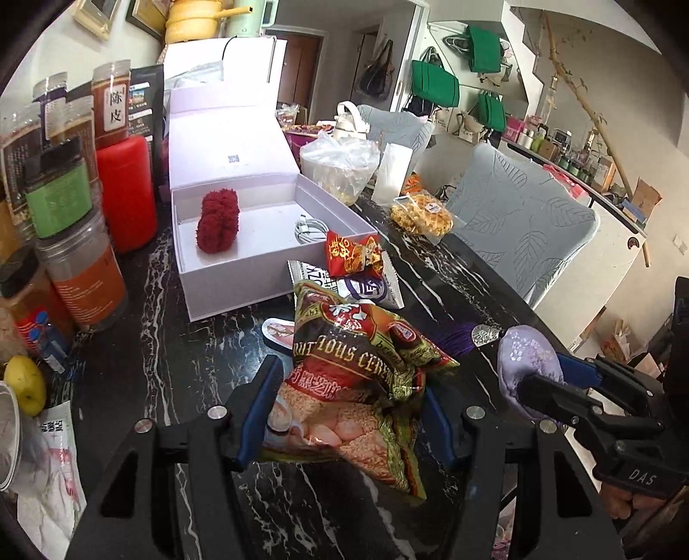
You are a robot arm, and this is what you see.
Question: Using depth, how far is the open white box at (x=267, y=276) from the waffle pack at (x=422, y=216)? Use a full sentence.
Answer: The segment joining the open white box at (x=267, y=276) and the waffle pack at (x=422, y=216) has a length of 0.278m.

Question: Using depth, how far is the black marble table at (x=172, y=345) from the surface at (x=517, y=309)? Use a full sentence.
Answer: The segment joining the black marble table at (x=172, y=345) and the surface at (x=517, y=309) has a length of 0.450m.

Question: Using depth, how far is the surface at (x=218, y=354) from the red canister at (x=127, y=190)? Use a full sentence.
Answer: The segment joining the surface at (x=218, y=354) and the red canister at (x=127, y=190) has a length of 0.245m.

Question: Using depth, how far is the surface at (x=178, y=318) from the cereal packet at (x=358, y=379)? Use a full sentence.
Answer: The segment joining the surface at (x=178, y=318) and the cereal packet at (x=358, y=379) has a length of 0.225m.

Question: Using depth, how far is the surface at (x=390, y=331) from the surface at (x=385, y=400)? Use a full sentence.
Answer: The segment joining the surface at (x=390, y=331) and the surface at (x=385, y=400) has a length of 0.025m.

